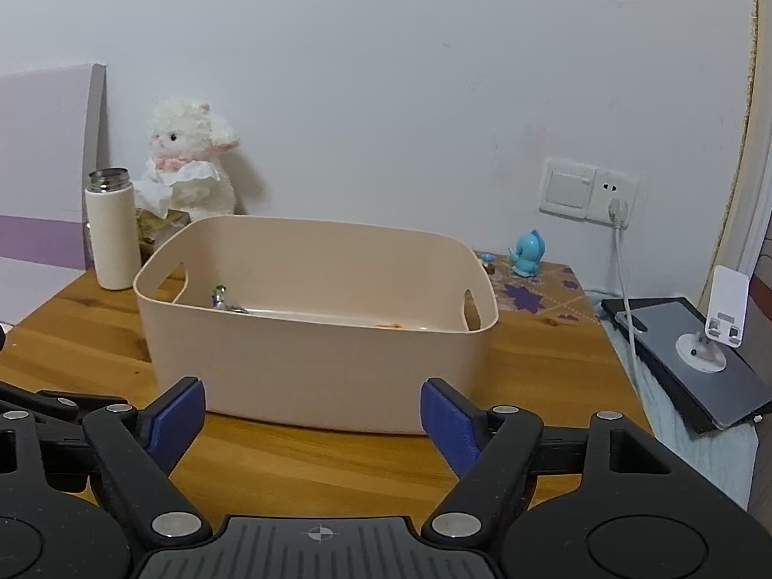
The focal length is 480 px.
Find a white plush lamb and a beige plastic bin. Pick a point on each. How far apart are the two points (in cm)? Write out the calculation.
White plush lamb: pixel (193, 162), depth ≈ 69.9 cm
Beige plastic bin: pixel (323, 371), depth ≈ 35.2 cm
Difference in the image plane ≈ 31.8 cm
Depth difference = 69.9 − 35.2 = 34.7 cm
Total distance = √(difference in the image plane² + depth difference²) = √(31.8² + 34.7²) = 47.1 cm
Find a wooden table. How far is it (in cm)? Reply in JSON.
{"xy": [323, 473], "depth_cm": 35.5}
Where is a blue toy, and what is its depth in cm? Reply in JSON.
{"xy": [529, 254], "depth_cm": 67.9}
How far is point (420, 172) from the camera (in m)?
0.747
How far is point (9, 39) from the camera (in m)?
0.757
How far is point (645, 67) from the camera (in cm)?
58.3
